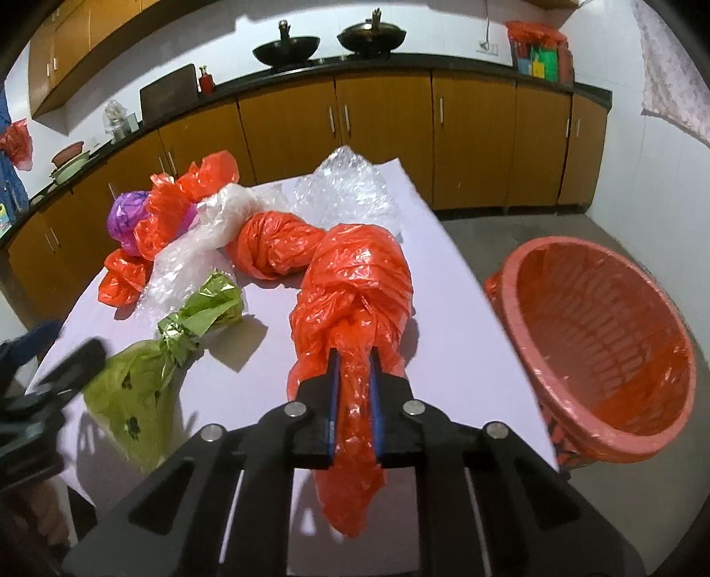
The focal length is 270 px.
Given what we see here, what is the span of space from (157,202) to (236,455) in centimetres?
24.6

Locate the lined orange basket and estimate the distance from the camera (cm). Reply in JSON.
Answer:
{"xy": [533, 310], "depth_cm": 31.3}

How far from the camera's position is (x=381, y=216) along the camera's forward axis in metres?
0.291

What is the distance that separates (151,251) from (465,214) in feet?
4.454

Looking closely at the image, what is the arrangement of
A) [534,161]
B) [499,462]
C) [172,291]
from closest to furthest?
[499,462] → [172,291] → [534,161]

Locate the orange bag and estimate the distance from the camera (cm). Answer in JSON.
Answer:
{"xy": [359, 283], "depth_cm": 13.3}

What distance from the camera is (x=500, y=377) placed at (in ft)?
0.494

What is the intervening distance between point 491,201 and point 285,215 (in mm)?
1244

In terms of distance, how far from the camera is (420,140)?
97.1 cm

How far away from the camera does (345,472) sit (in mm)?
89

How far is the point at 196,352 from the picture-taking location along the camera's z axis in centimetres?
20.2

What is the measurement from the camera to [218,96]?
75.8 cm

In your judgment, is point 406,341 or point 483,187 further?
point 483,187

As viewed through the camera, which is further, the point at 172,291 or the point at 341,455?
the point at 172,291

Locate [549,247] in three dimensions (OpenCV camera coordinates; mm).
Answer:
(235, -51, 263)

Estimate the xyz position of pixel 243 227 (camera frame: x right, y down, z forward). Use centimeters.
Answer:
(-10.1, -5.8, 23.3)

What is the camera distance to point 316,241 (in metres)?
0.221

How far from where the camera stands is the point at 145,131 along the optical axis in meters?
0.774

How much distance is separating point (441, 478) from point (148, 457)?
16.8 cm
